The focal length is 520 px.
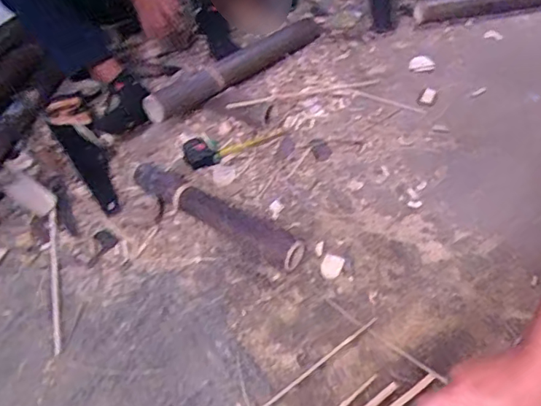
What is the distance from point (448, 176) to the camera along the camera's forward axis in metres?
1.137

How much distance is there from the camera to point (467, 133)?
48.59 inches

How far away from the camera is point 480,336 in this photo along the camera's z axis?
879 mm

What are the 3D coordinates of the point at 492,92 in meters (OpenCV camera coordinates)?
(0.577, -0.287, 1.338)

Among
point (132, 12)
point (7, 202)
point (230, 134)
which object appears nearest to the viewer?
point (7, 202)

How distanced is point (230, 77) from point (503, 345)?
92.3cm

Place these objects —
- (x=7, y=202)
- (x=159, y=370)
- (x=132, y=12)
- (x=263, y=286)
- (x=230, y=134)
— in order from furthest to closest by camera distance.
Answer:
(x=132, y=12)
(x=230, y=134)
(x=7, y=202)
(x=263, y=286)
(x=159, y=370)

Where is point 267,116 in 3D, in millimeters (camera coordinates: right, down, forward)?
(-6, -218, 1298)

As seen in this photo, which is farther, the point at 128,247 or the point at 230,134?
the point at 230,134

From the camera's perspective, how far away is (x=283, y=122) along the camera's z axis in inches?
51.11

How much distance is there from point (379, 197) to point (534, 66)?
0.690m

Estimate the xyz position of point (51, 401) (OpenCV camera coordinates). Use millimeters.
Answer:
(-359, 326, 845)

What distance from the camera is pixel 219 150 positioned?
121.9 centimetres

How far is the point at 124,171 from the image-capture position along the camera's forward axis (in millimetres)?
1220

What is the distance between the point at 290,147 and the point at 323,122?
121 millimetres

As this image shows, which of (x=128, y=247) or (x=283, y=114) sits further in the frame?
(x=283, y=114)

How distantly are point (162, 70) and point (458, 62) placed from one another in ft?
2.715

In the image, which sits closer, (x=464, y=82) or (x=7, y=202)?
(x=7, y=202)

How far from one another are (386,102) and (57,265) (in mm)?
881

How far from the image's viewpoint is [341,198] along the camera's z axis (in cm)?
111.2

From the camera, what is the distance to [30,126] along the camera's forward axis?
1.219 m

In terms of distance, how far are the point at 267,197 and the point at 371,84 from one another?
49.1 centimetres

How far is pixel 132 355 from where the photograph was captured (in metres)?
0.891
